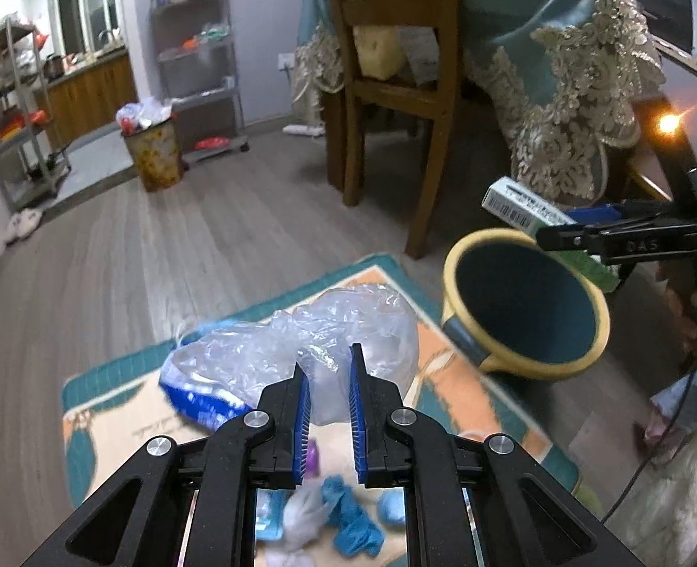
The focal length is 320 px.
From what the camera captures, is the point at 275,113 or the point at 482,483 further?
the point at 275,113

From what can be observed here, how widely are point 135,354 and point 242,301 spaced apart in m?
0.388

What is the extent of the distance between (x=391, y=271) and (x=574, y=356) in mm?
315

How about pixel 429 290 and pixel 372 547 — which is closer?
pixel 372 547

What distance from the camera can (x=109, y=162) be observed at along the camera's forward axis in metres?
1.530

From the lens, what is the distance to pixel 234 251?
846 mm

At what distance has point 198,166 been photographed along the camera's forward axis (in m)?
1.289

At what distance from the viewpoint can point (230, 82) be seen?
3.685 ft

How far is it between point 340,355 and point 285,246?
29.80 inches

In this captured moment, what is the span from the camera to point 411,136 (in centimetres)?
147.0

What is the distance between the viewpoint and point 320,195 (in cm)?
104.6

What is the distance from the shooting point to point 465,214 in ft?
3.178

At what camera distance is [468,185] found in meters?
1.114

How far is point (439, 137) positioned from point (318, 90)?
455mm

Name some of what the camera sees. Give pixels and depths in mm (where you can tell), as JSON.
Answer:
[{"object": "full yellow trash can", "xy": [151, 154], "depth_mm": 1019}, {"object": "box", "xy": [523, 209], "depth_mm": 210}, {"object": "lace-edged cloth", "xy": [575, 71]}, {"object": "patterned mat", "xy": [123, 434], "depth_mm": 263}, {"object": "wooden chair", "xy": [383, 71], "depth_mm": 614}, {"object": "crumpled clear plastic bag", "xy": [342, 330]}]

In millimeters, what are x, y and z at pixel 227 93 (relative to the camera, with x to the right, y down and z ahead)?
(-524, -835, 1147)

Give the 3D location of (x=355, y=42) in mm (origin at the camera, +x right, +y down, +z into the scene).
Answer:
(26, -593, 624)

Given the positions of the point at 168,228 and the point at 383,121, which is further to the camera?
the point at 383,121
